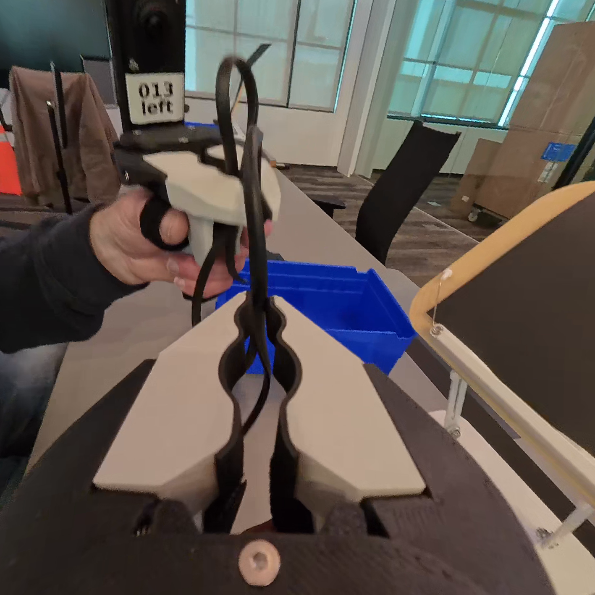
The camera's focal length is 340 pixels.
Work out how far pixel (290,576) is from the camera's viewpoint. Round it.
Around 0.04 m.

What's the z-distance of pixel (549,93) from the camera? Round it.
3.40 m or so.

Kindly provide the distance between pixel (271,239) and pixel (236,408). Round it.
They're about 0.99 m apart.

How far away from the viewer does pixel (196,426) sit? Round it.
About 0.07 m from the camera.

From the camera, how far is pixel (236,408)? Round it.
Estimated at 0.08 m.

